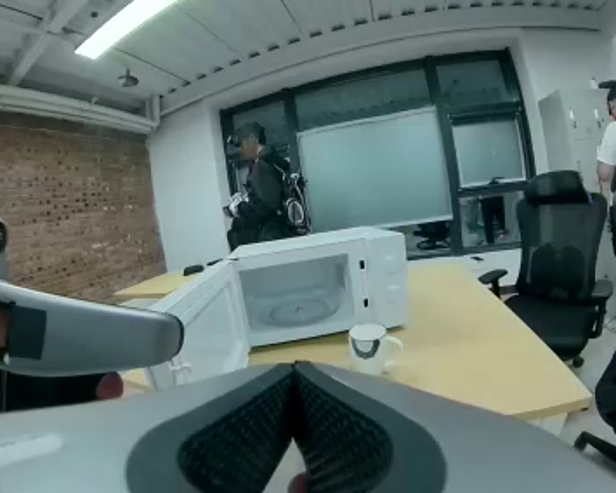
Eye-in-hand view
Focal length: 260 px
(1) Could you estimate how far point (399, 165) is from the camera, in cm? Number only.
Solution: 272.4
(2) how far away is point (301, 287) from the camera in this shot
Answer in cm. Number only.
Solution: 93.6
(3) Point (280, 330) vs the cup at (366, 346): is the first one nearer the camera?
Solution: No
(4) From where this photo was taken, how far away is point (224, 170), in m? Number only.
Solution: 3.262
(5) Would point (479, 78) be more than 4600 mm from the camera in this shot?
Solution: No
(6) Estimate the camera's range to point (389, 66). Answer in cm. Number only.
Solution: 253.8
